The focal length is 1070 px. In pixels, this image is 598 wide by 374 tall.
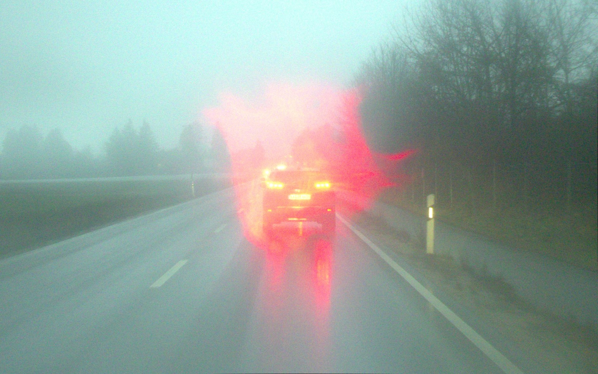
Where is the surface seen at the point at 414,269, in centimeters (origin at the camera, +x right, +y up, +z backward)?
(176, -128, -1598)

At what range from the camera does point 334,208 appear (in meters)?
24.6

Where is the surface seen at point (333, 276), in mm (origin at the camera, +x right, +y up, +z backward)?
(837, -2119, -24489)

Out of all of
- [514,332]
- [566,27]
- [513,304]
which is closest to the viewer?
[514,332]

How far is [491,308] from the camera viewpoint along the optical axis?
41.3 ft

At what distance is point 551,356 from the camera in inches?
368

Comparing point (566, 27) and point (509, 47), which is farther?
point (509, 47)

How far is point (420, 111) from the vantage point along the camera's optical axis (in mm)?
52889

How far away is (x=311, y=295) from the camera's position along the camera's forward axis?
961 inches

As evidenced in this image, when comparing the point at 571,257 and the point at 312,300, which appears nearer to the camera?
the point at 571,257

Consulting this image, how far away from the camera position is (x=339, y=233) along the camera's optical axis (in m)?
24.5

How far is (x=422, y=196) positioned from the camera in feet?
63.4

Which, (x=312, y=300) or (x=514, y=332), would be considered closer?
(x=514, y=332)

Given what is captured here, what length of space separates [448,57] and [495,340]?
146ft

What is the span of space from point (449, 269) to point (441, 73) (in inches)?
1388

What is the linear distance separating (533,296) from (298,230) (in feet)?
38.5

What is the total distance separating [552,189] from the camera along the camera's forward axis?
1454 inches

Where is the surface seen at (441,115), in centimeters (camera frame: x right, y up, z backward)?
(693, 325, -5135)

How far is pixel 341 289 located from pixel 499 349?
610 inches

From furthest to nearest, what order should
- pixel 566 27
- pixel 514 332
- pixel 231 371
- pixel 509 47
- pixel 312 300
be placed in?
pixel 509 47, pixel 566 27, pixel 312 300, pixel 514 332, pixel 231 371

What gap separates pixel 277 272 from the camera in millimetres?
24479

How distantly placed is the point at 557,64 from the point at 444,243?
25713 millimetres

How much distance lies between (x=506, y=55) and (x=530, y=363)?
120ft
